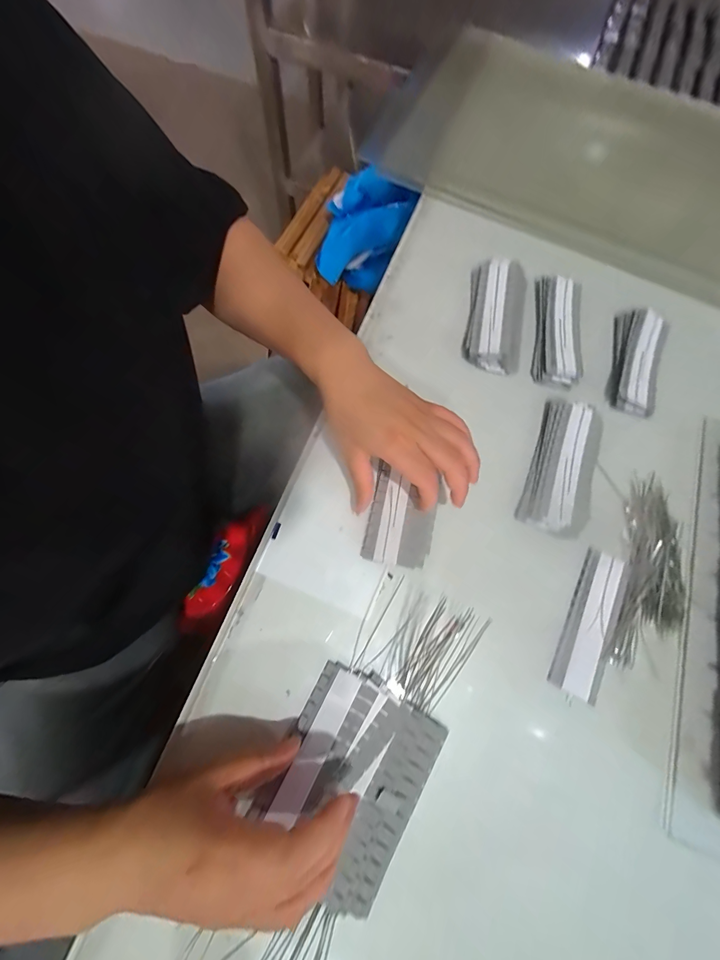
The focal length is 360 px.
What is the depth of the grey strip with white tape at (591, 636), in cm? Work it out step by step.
Opposite edges: (614, 557), (569, 696)
Actual size ≈ 12.8 cm
Apparent size = √((614 - 569)² + (696 - 557)²) = 146 px
Distance = focal length · actual size / apparent size = 360 · 12.8 / 146 = 31.6 cm
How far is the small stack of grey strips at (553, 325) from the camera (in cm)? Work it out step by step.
Opposite edges: (557, 275), (557, 387)
Actual size ≈ 12.5 cm
Apparent size = 387 - 275 = 112 px
Distance = focal length · actual size / apparent size = 360 · 12.5 / 112 = 40.2 cm
